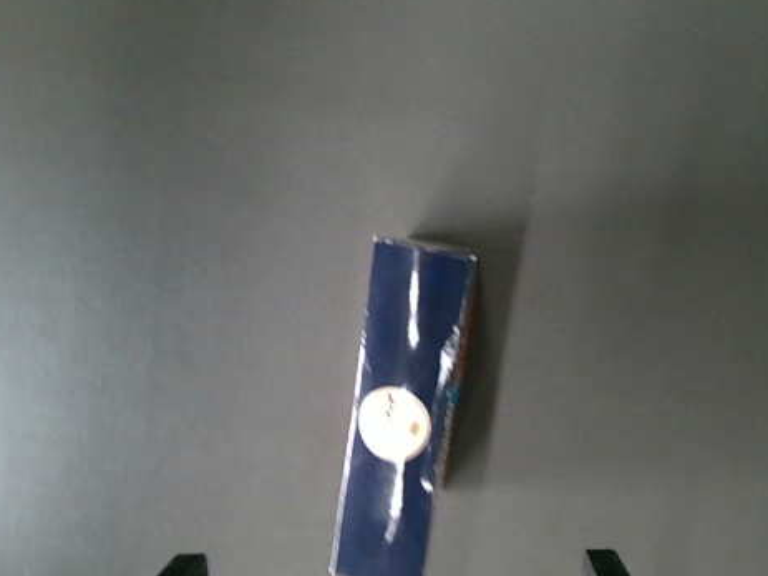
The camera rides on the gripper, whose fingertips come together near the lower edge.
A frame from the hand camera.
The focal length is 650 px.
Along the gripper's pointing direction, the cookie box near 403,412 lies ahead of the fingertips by 10.5 cm.
